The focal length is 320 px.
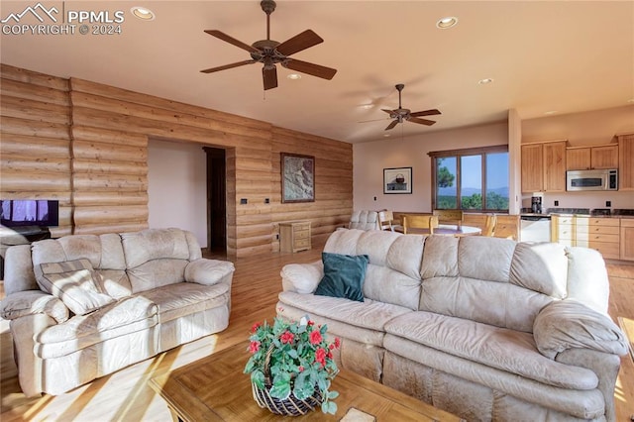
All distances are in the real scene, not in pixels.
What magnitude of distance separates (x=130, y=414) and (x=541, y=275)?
281cm

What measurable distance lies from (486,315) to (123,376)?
2.71 m

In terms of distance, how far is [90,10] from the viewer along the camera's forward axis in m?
2.88

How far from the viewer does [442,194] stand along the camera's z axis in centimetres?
841

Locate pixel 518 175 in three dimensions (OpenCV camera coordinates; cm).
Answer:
(403, -70, 640)

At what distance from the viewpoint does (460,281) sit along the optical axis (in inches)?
95.3

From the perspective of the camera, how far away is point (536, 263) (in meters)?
2.19

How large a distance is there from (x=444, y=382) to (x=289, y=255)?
5414mm

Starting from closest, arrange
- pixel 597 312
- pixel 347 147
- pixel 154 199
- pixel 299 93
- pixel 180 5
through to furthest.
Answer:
pixel 597 312 < pixel 180 5 < pixel 299 93 < pixel 154 199 < pixel 347 147

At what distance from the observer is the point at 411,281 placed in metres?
2.65

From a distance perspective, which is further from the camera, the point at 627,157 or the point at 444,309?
the point at 627,157

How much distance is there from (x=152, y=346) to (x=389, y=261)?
2130 millimetres

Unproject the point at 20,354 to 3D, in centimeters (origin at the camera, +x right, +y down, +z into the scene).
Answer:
(-197, 95, 212)

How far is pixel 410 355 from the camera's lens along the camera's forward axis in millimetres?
1999

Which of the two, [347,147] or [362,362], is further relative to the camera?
[347,147]

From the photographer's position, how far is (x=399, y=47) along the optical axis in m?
3.59

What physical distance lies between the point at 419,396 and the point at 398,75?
13.0ft

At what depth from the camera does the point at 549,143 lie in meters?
6.48

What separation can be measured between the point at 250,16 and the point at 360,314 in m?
2.81

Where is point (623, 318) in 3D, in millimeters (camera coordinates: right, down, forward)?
(3229, 1132, 3369)

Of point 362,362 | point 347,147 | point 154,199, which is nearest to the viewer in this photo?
point 362,362

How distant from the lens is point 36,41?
336 cm

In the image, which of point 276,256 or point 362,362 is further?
point 276,256
